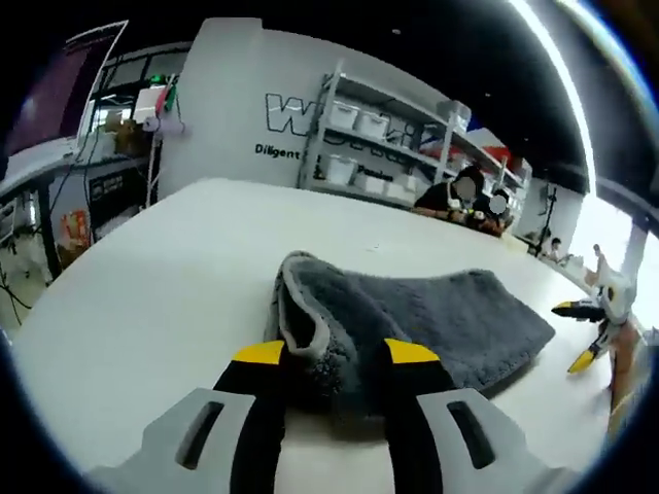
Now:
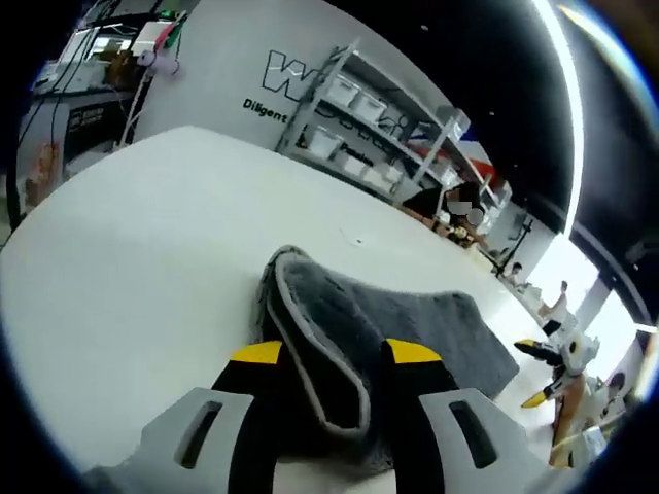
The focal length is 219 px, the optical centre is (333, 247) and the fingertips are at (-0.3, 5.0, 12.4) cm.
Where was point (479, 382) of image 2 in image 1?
[504, 347]
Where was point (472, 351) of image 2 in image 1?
[494, 320]
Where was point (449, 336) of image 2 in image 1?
[466, 310]
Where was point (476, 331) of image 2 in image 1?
[499, 302]
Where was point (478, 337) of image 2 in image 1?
[502, 306]
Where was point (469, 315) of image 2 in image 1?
[490, 288]
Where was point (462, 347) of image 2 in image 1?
[482, 318]
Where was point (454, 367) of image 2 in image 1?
[472, 337]
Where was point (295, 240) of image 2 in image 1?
[305, 248]
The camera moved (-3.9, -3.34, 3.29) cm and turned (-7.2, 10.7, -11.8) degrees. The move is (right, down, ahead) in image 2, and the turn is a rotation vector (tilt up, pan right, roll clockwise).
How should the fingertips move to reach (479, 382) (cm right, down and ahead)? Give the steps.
In image 1: (504, 347)
Lens distortion: too large to triangulate
Estimated depth ≈ 15.5 cm
Right of the camera ≈ 15.1 cm
Down from the camera ≈ 14.0 cm
Offset = (right, down, depth) - fingertips = (15.1, 14.0, 15.5) - (-0.3, 5.0, 12.4) = (15.4, 9.0, 3.1) cm
Would closing now pinch that exact spot? no
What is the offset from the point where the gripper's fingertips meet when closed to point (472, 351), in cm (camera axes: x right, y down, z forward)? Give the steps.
In image 1: (494, 320)
Lens distortion: too large to triangulate
Estimated depth ≈ 19.7 cm
Right of the camera ≈ 16.3 cm
Down from the camera ≈ 12.3 cm
Offset = (right, down, depth) - fingertips = (16.3, 12.3, 19.7) - (-0.3, 5.0, 12.4) = (16.6, 7.3, 7.3) cm
Would closing now pinch that exact spot? no
